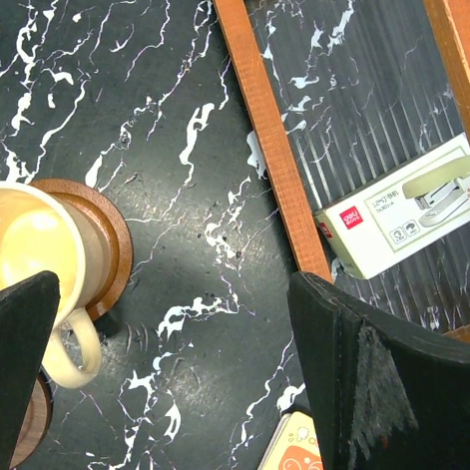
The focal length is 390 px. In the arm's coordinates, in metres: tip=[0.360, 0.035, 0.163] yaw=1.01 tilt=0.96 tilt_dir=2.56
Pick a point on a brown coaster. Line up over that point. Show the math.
Brown coaster: at (75, 193)
Where the gripper would land: (170, 272)
Error right in the image: about -0.068 m
Error up in the image: about 0.056 m
Image right, in the arm's axes = (cos(yaw), sin(yaw)) = (cos(1.01), sin(1.01)) = (0.532, 0.847)
Image up, in the arm's axes = (-sin(yaw), cos(yaw)) = (-0.847, 0.532)
Move = error right * image right + error up * image up = -0.068 * (0.532, 0.847) + 0.056 * (-0.847, 0.532) = (-0.084, -0.028) m
New position = tip + move = (0.360, 0.035) + (-0.084, -0.028) = (0.276, 0.007) m
Distance to move = sqrt((-0.084)^2 + (-0.028)^2) = 0.089 m
Lined up before the move (within 0.02 m)? 0.089 >= 0.02, so no
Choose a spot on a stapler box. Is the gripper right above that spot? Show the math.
Stapler box: at (431, 195)
Where the gripper would land: (170, 272)
Error right in the image: about 0.176 m
Error up in the image: about 0.053 m
Image right, in the arm's axes = (cos(yaw), sin(yaw)) = (cos(1.01), sin(1.01)) = (0.532, 0.847)
Image up, in the arm's axes = (-sin(yaw), cos(yaw)) = (-0.847, 0.532)
Move = error right * image right + error up * image up = 0.176 * (0.532, 0.847) + 0.053 * (-0.847, 0.532) = (0.049, 0.177) m
New position = tip + move = (0.360, 0.035) + (0.049, 0.177) = (0.409, 0.212) m
Distance to move = sqrt(0.049^2 + 0.177^2) = 0.184 m
Lined up (within 0.02 m)? 0.184 >= 0.02, so no
